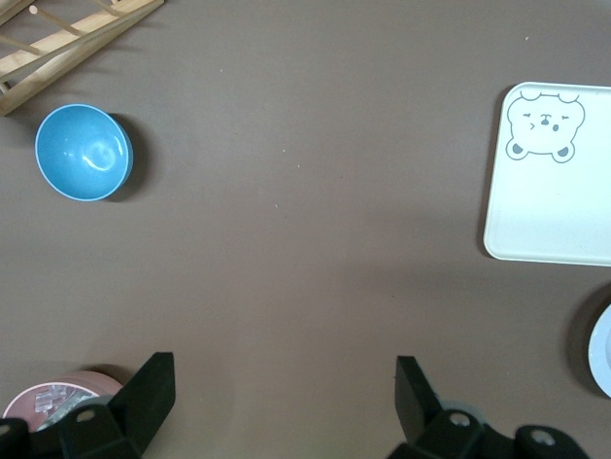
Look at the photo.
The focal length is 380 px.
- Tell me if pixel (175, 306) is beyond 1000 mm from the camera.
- nope
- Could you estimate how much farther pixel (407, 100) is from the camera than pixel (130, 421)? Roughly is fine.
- 445 mm
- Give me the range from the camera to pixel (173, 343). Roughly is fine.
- 631 mm
